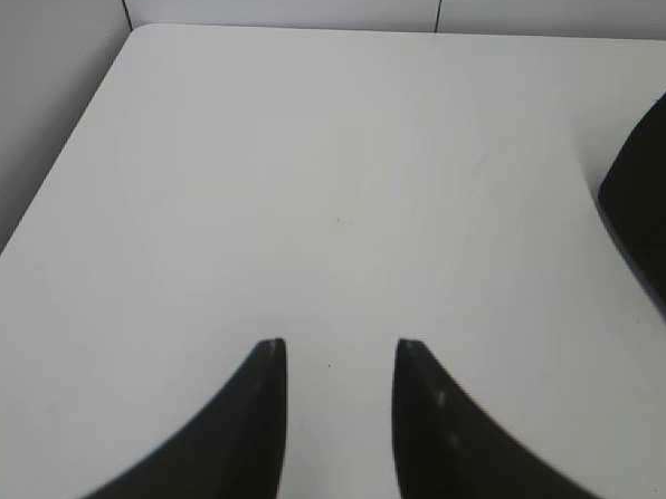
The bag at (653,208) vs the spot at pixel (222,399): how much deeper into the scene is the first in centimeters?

27 centimeters.

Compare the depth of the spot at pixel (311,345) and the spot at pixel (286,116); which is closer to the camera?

The spot at pixel (311,345).

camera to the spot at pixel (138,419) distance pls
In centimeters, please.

30 centimeters.

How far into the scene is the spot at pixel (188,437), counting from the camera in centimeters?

8 centimeters.

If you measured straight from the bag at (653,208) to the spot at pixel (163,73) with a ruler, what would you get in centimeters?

45 centimeters.

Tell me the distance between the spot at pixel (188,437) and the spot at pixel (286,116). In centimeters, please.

45 centimeters.

